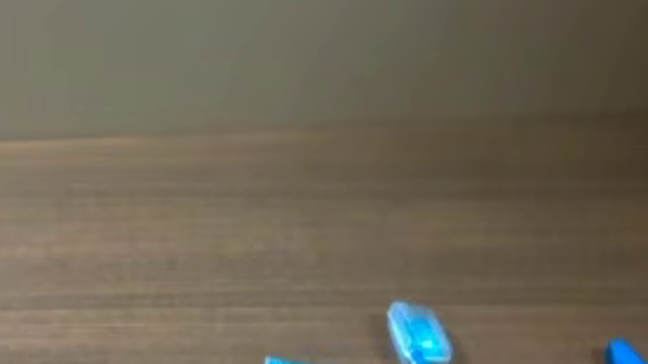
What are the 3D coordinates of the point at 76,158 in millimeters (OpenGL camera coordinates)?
(-192, 18, -569)

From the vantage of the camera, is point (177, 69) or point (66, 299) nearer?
point (66, 299)

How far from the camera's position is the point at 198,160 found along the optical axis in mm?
576

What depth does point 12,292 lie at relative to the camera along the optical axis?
0.416m

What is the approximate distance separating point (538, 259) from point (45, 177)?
0.336 m

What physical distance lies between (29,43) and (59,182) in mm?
116

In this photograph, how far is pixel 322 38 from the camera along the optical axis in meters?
0.609

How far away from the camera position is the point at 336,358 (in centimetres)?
39.2

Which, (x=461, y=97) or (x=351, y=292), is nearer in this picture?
(x=351, y=292)

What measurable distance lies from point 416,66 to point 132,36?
230 mm

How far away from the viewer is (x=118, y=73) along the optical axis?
1.926 ft

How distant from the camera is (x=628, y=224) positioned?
1.732 feet

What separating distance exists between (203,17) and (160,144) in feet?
0.347

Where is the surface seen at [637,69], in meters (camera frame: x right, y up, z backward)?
(0.250, 0.093, -0.680)

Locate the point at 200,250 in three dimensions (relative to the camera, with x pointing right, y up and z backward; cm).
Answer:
(-7.7, -4.2, -46.9)

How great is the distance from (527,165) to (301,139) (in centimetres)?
16.7

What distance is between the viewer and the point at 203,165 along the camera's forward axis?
57.2cm

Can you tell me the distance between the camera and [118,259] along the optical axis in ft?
1.485

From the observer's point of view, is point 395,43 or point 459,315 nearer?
point 459,315

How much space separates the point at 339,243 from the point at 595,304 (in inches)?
5.60

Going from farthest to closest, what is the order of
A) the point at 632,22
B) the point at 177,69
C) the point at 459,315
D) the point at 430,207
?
the point at 632,22, the point at 177,69, the point at 430,207, the point at 459,315

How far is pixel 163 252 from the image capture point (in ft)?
1.521

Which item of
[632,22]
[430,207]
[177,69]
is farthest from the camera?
[632,22]
